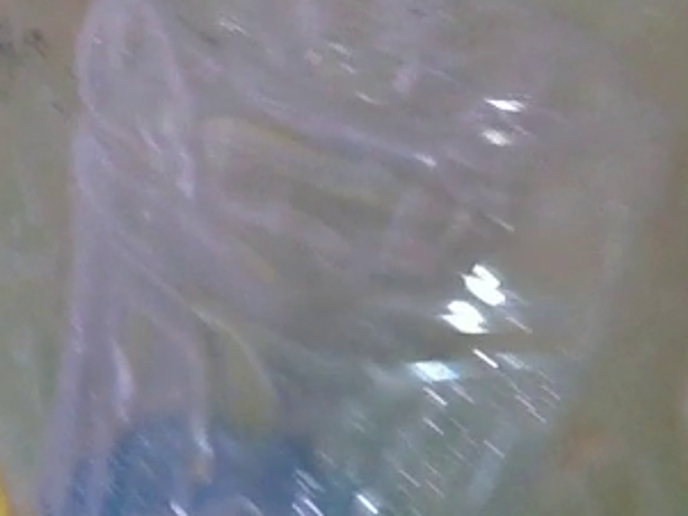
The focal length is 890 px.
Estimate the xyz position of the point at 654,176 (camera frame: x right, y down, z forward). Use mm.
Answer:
(41, -11, 115)

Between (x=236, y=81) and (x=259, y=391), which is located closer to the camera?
(x=236, y=81)

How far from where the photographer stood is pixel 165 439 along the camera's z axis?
0.615ft

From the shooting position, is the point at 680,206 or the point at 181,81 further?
the point at 181,81

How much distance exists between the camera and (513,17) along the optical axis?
11.8 centimetres

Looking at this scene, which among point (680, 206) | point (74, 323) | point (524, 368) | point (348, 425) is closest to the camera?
point (680, 206)

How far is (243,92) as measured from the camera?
0.486 feet

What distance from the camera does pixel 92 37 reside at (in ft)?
0.536

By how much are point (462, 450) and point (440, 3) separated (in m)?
0.073

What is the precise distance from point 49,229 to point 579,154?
11.8 cm

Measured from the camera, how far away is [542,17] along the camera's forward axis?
0.378 feet

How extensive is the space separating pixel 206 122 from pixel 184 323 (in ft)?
0.138

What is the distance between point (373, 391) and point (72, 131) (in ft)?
0.256

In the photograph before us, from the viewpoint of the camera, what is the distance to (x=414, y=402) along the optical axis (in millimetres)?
152

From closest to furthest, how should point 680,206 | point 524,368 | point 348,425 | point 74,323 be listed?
point 680,206, point 524,368, point 348,425, point 74,323

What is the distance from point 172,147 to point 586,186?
7.7cm

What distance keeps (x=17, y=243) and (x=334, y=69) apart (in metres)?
0.096

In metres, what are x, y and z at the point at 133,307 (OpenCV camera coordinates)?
(-0.042, 0.009, 0.184)

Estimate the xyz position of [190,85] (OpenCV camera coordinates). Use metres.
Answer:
(-0.027, -0.030, 0.154)

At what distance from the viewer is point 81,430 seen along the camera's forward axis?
0.209 meters

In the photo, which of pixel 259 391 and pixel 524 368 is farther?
pixel 259 391

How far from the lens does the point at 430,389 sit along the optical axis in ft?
0.490

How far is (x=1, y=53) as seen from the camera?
0.179 meters
